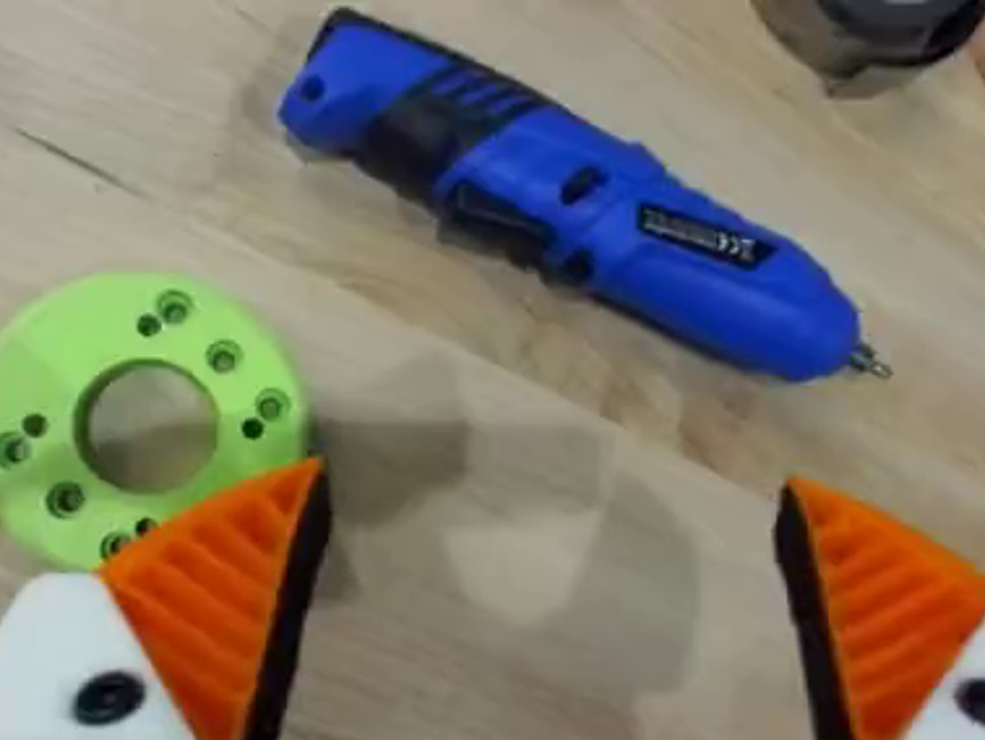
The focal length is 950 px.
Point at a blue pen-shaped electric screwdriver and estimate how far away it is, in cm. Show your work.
Pixel: (525, 178)
Edge pixels: (563, 280), (634, 143)
Span in the image = sqrt((634 - 563)^2 + (280 - 143)^2) = 154 px
Real span: about 4.7 cm
Depth = focal length * real span / span in the image = 950 * 4.7 / 154 = 29.0 cm
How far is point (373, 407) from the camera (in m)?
0.306
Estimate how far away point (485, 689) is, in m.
0.316
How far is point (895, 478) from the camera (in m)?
0.378
